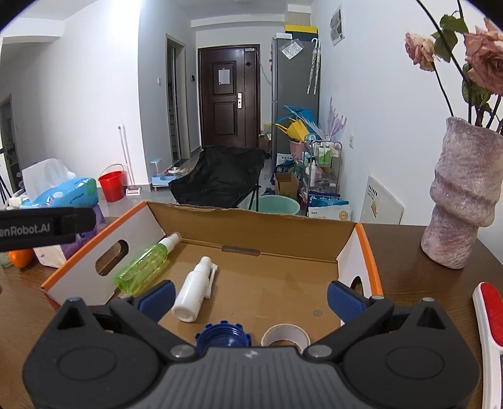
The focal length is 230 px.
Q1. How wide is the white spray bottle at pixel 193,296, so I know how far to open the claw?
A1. About 3.6 cm.

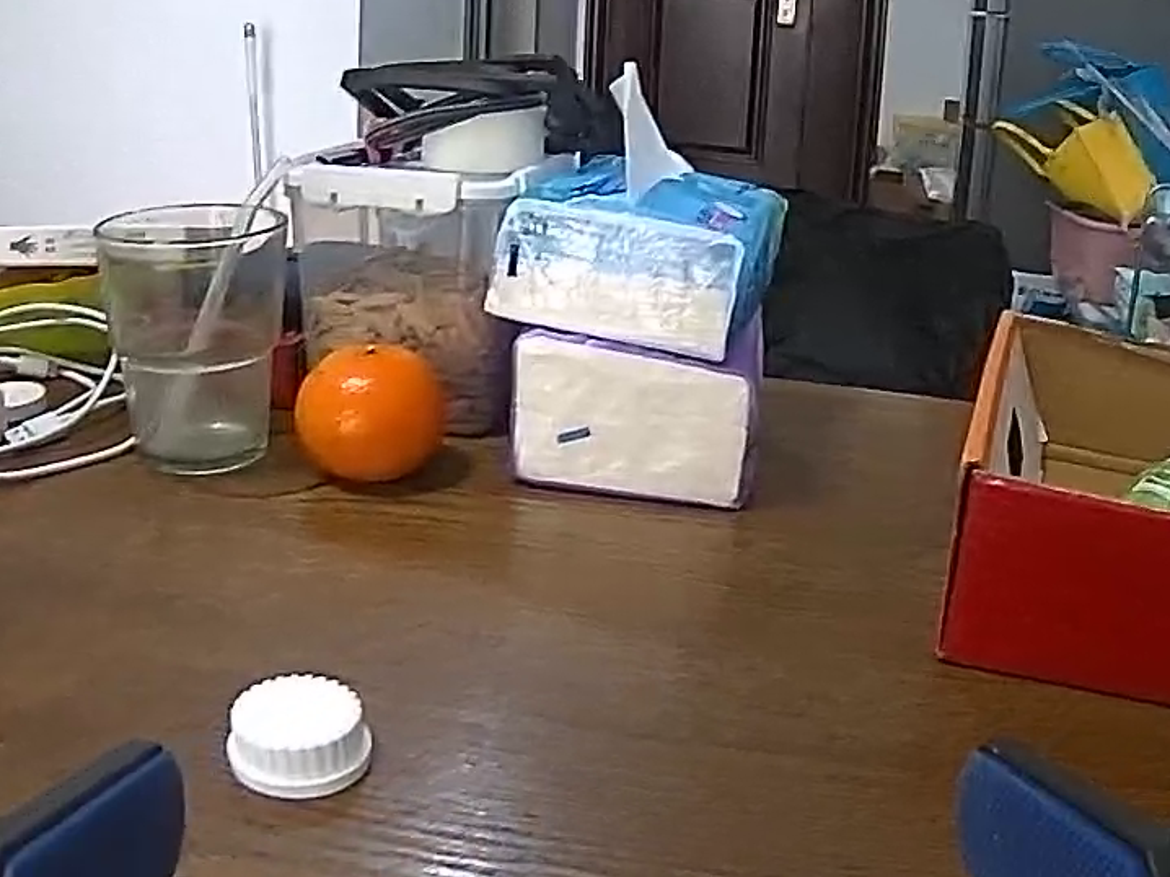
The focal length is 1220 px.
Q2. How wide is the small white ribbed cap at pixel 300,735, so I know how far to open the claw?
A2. About 4.2 cm.

